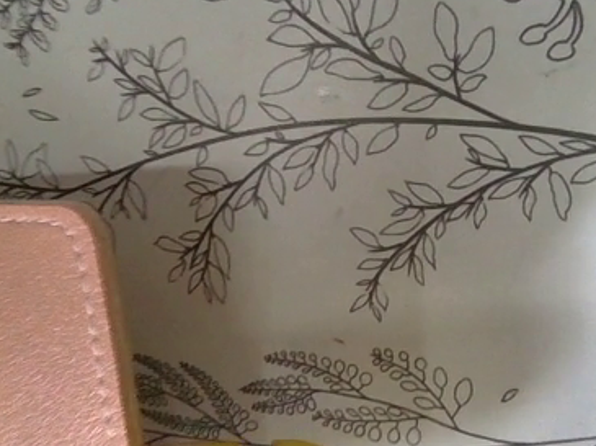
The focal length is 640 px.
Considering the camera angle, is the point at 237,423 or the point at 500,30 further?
the point at 237,423

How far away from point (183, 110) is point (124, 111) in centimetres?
1.1

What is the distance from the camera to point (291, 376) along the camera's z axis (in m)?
0.11

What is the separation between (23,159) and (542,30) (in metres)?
0.09

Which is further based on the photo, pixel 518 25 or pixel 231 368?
pixel 231 368

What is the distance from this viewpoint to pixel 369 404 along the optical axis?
0.11 m

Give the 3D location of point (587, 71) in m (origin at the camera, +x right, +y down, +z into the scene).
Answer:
(0.039, -0.021, 0.089)

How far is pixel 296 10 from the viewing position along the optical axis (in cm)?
9.7

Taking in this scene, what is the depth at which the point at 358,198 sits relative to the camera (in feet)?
0.33

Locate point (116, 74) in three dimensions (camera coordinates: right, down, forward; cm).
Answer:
(-3.1, -2.5, 10.6)

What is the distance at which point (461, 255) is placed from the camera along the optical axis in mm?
98

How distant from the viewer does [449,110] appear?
95 mm

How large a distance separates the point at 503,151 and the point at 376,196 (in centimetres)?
1.9

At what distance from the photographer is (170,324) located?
0.11 m

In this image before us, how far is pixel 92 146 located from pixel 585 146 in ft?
0.26

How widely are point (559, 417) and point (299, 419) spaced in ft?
0.14

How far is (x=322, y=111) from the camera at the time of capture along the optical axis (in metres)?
0.10

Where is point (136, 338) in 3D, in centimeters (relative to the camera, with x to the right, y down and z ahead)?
(-3.0, 2.1, 11.6)

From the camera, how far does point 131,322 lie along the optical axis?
115 millimetres
